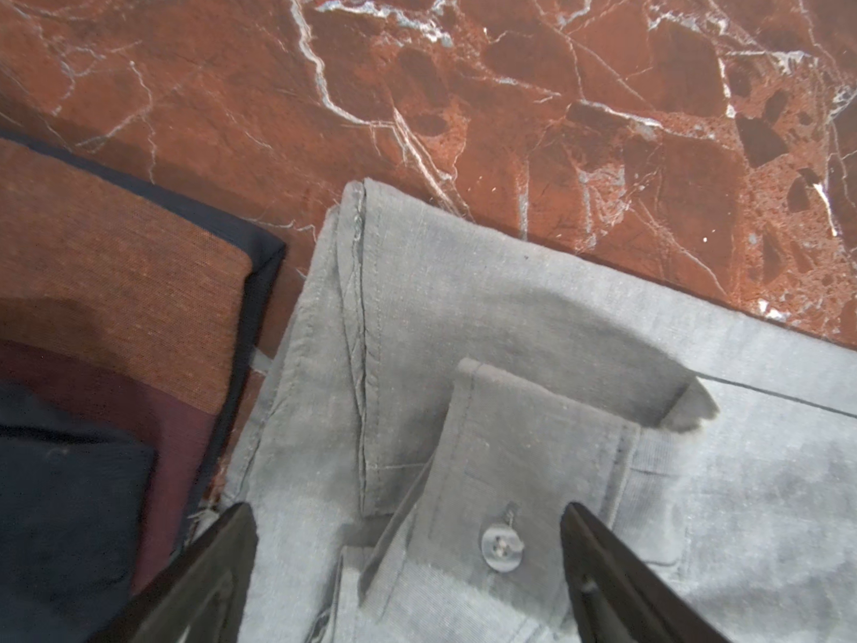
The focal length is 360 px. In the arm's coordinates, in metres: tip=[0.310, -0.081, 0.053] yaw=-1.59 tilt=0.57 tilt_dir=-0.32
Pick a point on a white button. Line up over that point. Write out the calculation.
White button: at (502, 545)
Going straight down, the gripper lands at: (386, 481)
Gap right in the picture ≈ 0.026 m
Gap up in the picture ≈ -0.006 m
Picture right, in the arm's axes = (cos(yaw), sin(yaw)) = (cos(-1.59), sin(-1.59)) = (-0.019, -1.000)
Picture up, in the arm's axes = (-sin(yaw), cos(yaw)) = (1.000, -0.019)
Move = gap right × picture right + gap up × picture up = 0.026 × (-0.019, -1.000) + (-0.006) × (1.000, -0.019) = (-0.006, -0.026) m
Goal = tip + move = (0.310, -0.081) + (-0.006, -0.026) = (0.304, -0.107) m
Length of the move = √((-0.006)² + (-0.026)²) = 0.027 m
Lined up before the move (within 0.02 m)? 0.027 ≥ 0.02, so no
